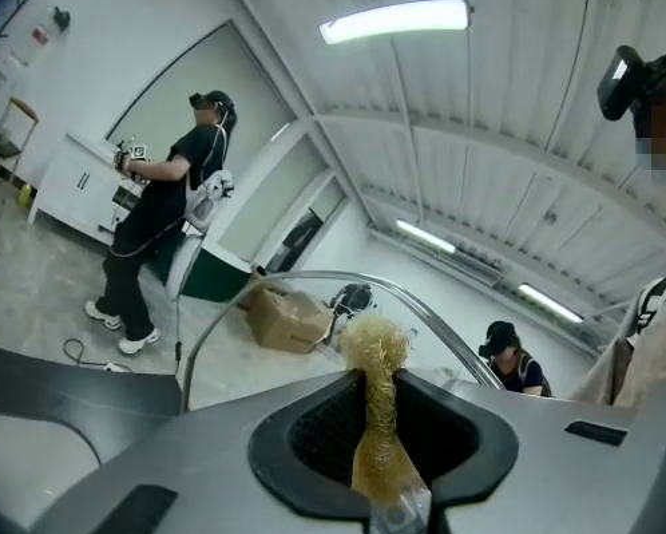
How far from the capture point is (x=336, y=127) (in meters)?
2.79

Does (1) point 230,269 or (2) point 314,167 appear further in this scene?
(2) point 314,167

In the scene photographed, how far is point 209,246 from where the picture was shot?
7.085ft

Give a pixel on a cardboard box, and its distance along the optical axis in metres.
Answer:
[285, 316], 2.207 metres

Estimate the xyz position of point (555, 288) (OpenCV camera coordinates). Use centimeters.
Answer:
(322.7, 31.3, 188.2)

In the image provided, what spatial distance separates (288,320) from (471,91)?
2.83 metres

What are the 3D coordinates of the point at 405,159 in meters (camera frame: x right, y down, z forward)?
(0.962, -1.507, 2.504)

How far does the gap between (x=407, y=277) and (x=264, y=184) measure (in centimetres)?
336.6

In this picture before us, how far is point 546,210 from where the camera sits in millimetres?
1411

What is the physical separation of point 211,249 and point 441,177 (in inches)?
114.89

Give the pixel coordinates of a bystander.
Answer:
(154, 217)

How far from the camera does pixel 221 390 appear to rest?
128.2cm

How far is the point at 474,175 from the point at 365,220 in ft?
9.69

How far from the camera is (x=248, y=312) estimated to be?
259.0 centimetres

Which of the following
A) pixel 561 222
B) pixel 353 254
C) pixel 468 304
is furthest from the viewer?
pixel 353 254

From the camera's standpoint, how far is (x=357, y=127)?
8.337 ft

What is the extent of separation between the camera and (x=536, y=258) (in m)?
2.06

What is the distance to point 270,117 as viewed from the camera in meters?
2.44

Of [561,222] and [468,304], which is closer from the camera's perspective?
[561,222]
